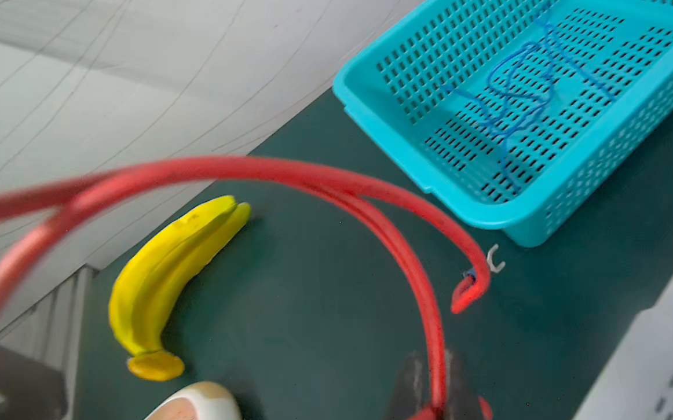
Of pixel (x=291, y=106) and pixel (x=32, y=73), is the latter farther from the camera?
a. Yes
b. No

b

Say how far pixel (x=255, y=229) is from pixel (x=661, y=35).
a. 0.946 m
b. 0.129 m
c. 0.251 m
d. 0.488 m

d

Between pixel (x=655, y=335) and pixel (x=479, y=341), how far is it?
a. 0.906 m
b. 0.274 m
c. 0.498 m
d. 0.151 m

d

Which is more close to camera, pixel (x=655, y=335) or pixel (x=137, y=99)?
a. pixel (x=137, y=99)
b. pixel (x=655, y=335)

b

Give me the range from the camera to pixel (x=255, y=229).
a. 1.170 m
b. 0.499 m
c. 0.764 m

b

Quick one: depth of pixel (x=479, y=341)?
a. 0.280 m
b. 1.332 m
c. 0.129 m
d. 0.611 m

a

